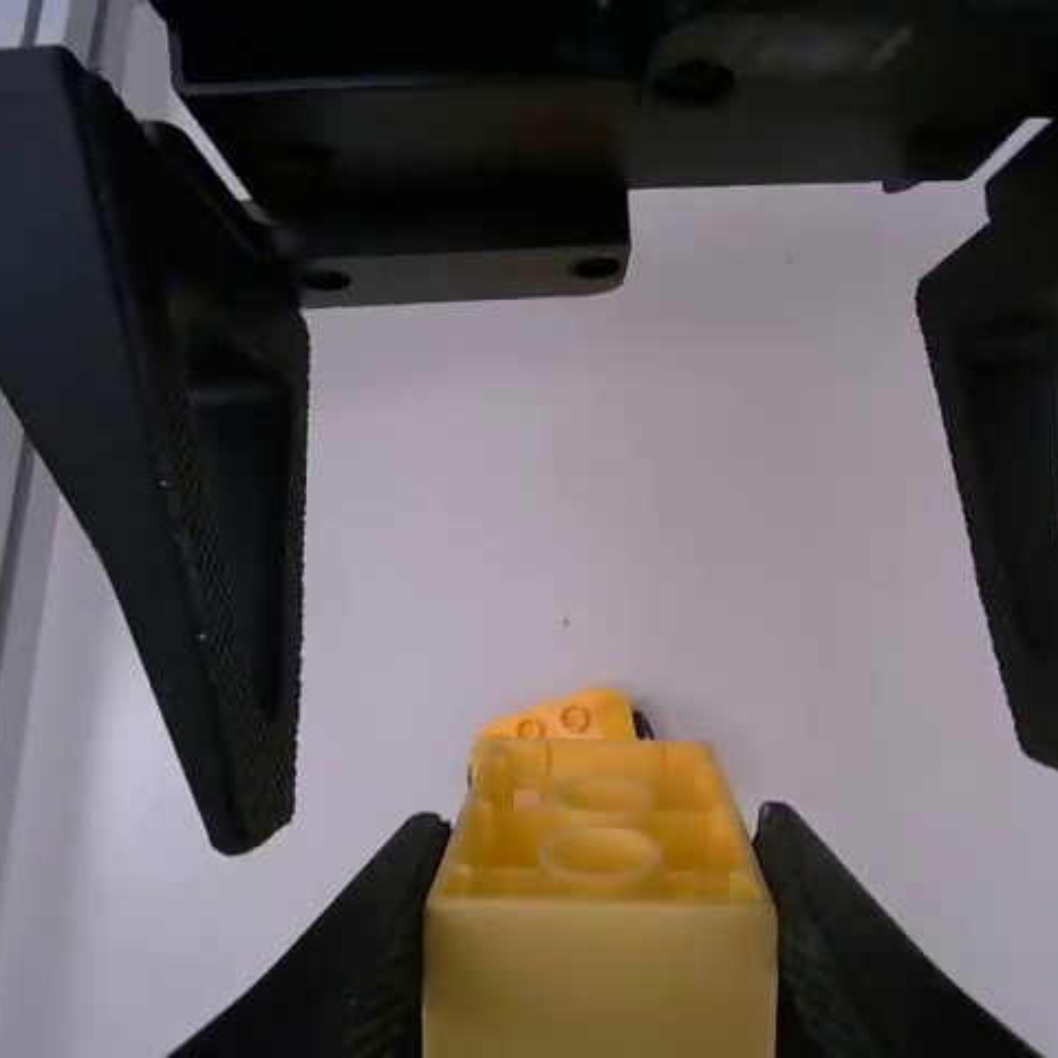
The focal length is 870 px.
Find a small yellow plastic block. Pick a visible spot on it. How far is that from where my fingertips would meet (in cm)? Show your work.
Where the fingertips would meet: at (597, 856), depth ~ 9.5 cm
Small yellow plastic block: at (600, 913), depth ~ 7.3 cm
Forward = object depth - fingertip depth = 7.3 - 9.5 = -2.2 cm
Right of the fingertips ~ 0.0 cm
Down from the fingertips ~ -0.3 cm
Total distance = sqrt(forward**2 + right**2 + down**2) = sqrt((-2.2)**2 + 0.0**2 + (-0.3)**2) = 2.2 cm
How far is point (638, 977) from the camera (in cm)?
7.3
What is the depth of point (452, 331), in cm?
36.7
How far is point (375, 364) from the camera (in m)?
0.369
